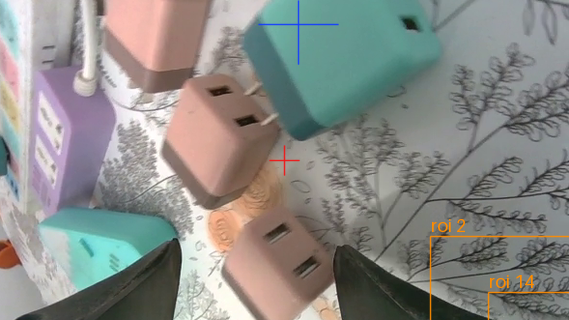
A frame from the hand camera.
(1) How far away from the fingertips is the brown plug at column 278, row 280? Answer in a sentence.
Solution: From the end effector fingertips to the brown plug at column 278, row 280 it is 14 millimetres.
